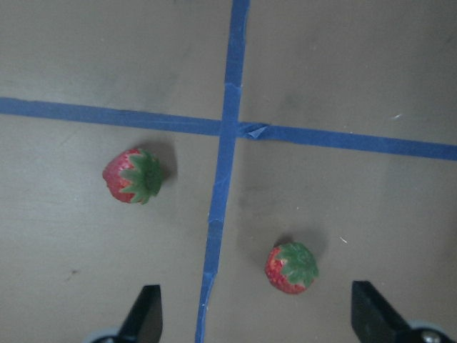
Say how far the tool tip is from the strawberry at (132,176).
[a] 18.4 cm
[b] 8.8 cm
Answer: [b] 8.8 cm
